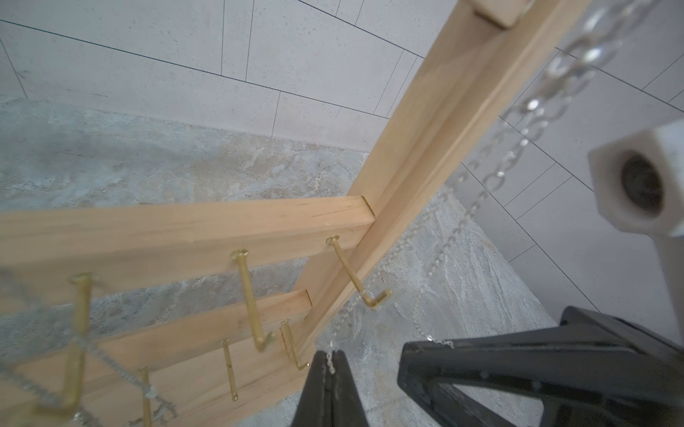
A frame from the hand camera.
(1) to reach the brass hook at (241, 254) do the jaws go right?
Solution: No.
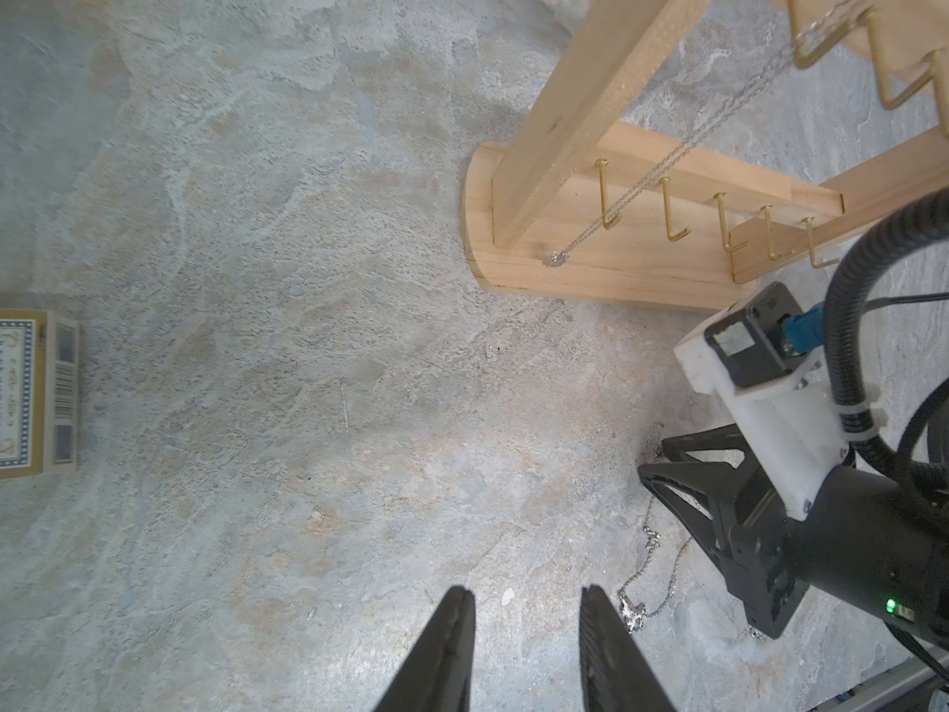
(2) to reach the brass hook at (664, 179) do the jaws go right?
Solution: Yes.
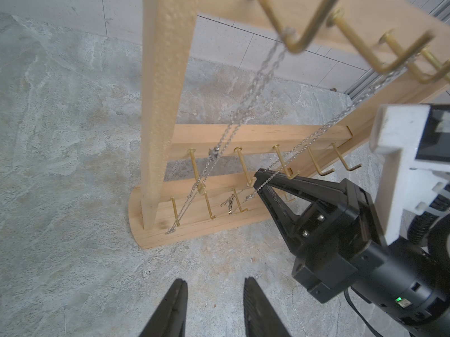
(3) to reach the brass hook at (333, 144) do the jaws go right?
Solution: Yes.
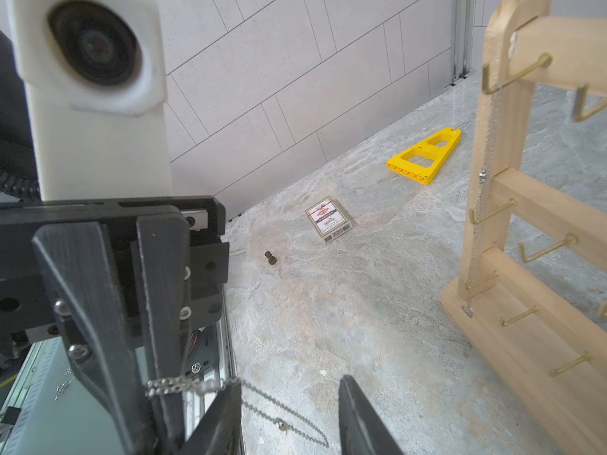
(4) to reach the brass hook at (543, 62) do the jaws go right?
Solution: Yes.
